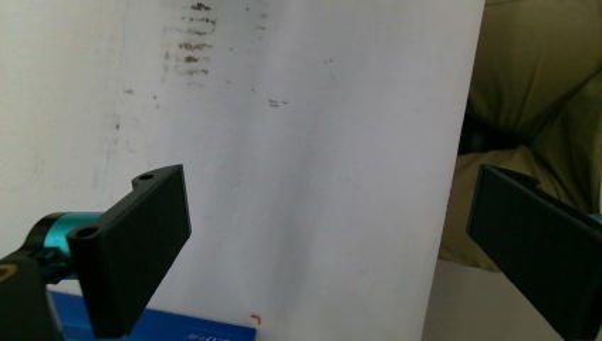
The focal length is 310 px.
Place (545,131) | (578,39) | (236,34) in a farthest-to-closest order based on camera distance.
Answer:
(545,131) > (578,39) > (236,34)

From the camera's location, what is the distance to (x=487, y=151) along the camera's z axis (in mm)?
479

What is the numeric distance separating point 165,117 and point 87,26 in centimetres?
10.4

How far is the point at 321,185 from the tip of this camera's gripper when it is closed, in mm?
153

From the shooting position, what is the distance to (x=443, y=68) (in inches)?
10.34

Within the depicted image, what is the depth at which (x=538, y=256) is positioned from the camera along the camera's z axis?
0.239 feet

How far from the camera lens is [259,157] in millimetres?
266

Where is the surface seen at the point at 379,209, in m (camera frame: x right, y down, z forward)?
(0.068, 0.034, 0.266)

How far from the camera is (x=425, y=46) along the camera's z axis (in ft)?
0.860

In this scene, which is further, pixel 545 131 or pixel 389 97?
pixel 545 131

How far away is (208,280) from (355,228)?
0.450 feet

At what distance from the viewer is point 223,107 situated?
265 mm

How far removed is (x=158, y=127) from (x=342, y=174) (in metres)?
0.165

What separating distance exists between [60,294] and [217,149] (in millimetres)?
188

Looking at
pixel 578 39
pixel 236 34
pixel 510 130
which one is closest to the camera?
pixel 236 34

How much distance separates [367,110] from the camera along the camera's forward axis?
26.4 centimetres

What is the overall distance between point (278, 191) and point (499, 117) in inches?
14.00

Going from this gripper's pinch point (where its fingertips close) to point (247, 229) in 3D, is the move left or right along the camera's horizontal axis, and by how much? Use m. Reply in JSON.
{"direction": "left", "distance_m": 0.056}

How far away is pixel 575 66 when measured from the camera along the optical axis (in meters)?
0.368

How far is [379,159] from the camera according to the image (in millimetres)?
265

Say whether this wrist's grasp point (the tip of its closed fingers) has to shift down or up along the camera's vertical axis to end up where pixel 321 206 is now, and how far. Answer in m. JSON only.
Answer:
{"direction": "down", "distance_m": 0.024}

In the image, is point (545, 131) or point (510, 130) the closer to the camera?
point (545, 131)

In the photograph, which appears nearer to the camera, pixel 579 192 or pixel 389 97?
pixel 389 97

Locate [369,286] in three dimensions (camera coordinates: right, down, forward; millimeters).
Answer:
(60, 101, 268)

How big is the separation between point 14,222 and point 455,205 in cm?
46.6

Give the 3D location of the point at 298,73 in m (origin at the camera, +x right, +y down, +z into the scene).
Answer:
(-0.002, -0.083, 0.264)

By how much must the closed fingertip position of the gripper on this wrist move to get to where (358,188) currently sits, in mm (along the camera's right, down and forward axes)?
(40, 8, 153)
